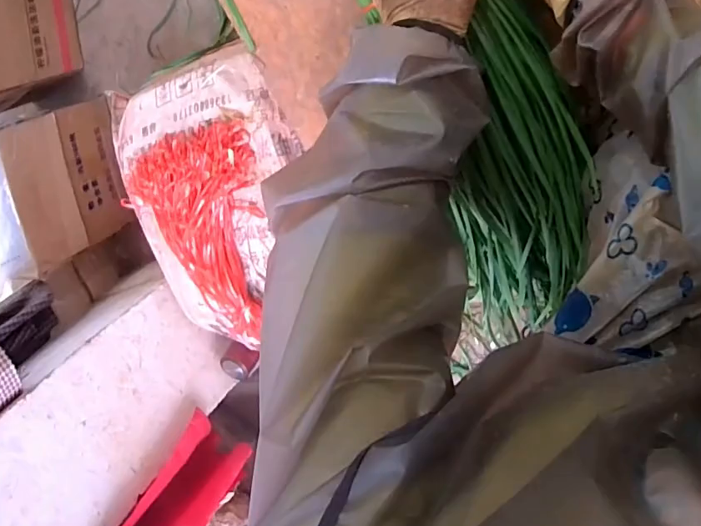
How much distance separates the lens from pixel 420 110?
320 millimetres

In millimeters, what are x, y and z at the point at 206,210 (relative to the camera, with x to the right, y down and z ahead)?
(-223, -76, 761)

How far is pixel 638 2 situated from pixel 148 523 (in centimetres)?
95.9

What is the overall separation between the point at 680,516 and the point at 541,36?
34.1 cm

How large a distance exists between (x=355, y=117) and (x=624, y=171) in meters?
0.19

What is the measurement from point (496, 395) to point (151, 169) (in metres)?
0.66

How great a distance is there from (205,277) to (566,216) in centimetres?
60.0

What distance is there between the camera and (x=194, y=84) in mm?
733

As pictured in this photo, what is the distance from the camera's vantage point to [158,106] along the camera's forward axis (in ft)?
2.56

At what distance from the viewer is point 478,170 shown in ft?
1.35

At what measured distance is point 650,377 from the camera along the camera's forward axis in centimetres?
25.8

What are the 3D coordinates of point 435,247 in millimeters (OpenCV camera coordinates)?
(56, -10, 334)

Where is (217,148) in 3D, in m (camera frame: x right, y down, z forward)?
(-0.194, -0.158, 0.702)

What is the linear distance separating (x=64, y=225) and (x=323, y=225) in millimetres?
915

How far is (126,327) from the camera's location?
2.837 ft

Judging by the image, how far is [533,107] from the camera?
357 mm

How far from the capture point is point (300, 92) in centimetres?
51.0

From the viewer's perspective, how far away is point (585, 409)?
25.0 cm
